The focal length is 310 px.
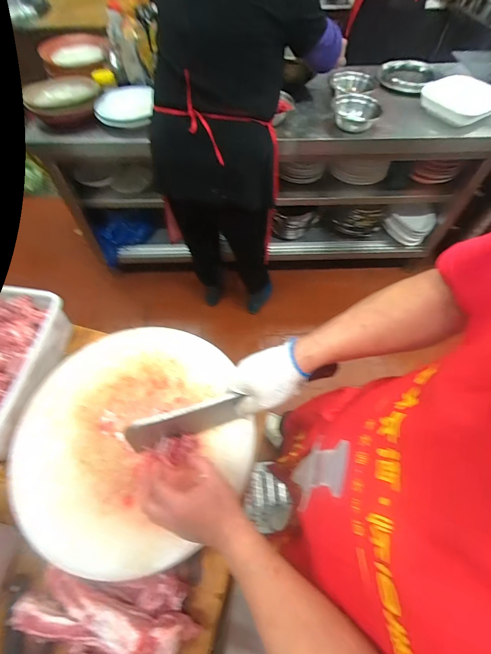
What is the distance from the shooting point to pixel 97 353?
0.634 m

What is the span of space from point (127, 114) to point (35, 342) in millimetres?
949

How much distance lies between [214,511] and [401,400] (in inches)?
10.39

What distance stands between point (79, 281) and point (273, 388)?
1.676 meters

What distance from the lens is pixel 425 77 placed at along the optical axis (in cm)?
145.8

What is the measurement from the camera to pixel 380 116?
1102 mm

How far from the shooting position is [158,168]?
0.926 meters

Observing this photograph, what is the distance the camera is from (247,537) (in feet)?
1.249

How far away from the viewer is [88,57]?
1.306 m

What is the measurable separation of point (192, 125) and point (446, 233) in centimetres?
135.8

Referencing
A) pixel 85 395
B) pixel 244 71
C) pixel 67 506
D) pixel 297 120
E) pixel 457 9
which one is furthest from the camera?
pixel 457 9

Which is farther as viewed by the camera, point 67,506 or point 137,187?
point 137,187

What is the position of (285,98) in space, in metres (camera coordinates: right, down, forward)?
(0.139, -0.805, 1.092)

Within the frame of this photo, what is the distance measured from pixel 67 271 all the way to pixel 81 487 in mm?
1511

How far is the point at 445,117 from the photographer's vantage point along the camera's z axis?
112.9cm

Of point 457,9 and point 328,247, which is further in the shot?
point 457,9

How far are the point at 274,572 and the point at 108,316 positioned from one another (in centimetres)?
176.8

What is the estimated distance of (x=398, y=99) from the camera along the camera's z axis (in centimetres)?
123.2

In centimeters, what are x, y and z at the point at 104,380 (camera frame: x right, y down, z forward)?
(-27.2, 10.4, 60.2)

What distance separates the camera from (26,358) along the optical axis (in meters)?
0.610

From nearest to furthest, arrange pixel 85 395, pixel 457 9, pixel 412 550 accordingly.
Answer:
pixel 412 550 < pixel 85 395 < pixel 457 9

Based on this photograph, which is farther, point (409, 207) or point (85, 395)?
point (409, 207)

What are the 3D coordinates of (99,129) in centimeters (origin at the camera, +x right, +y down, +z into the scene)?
(-57.0, -77.0, 121.2)
